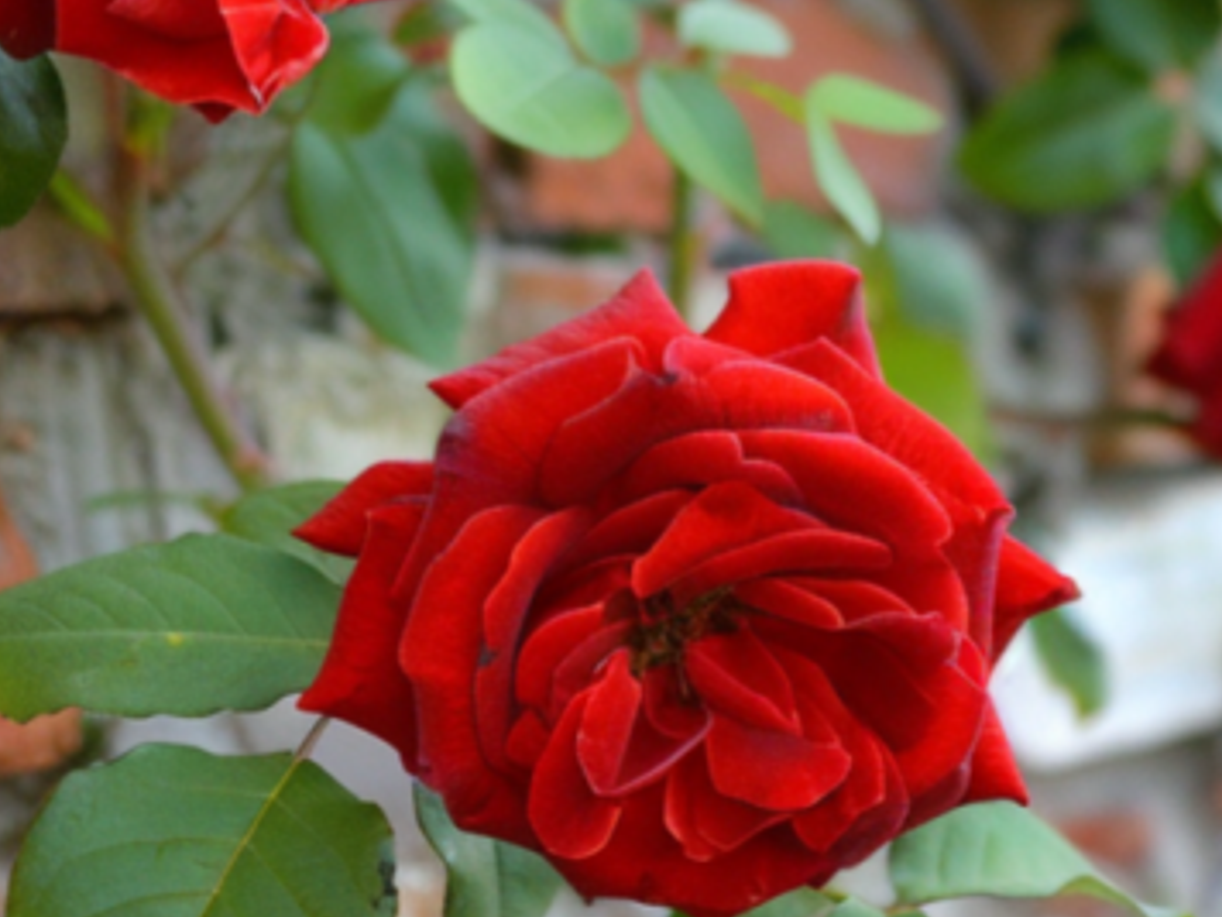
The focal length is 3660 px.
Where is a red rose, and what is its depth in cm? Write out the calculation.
Position in the image: (684, 602)
Opposite edges: (348, 602), (1072, 595)
Size in pixels = √((1072 − 348)² + (602 − 595)²) = 724 px
Physical size ≈ 8.5 cm
Distance = focal length × physical size ÷ size in pixels = 3660 × 8.5 ÷ 724 = 43.0 cm
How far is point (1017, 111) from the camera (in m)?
0.655
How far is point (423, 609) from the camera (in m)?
0.424
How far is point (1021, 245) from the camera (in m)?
0.686
